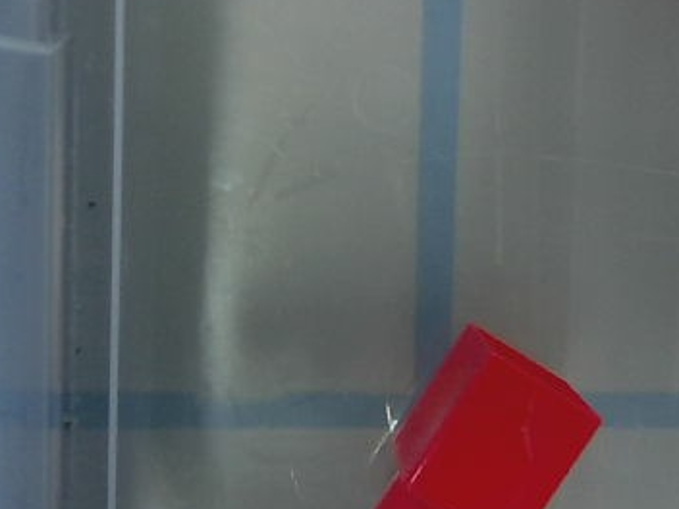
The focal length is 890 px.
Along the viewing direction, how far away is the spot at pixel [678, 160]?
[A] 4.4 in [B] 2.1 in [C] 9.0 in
C
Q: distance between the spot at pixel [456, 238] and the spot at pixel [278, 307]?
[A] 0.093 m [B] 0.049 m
B
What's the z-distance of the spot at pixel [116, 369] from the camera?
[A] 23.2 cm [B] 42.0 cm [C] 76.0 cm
A
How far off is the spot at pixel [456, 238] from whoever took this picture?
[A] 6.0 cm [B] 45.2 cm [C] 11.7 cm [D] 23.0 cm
D
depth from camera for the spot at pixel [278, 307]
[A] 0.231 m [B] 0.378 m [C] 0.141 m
A
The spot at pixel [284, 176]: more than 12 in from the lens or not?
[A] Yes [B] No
B
